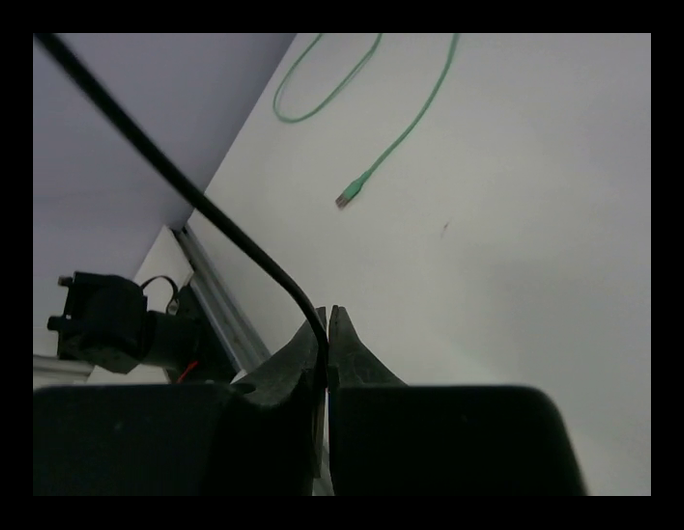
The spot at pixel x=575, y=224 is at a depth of 0.22 m.
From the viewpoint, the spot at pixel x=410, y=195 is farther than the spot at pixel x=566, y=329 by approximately 0.11 m.
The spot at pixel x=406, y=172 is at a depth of 0.33 m.
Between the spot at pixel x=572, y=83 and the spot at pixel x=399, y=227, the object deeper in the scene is the spot at pixel x=399, y=227.
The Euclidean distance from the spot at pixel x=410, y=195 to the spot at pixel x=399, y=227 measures 0.03 m.
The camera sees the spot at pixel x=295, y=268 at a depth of 0.39 m.
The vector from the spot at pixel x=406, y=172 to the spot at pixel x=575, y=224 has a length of 0.15 m.
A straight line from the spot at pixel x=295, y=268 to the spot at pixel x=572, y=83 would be 0.27 m long.
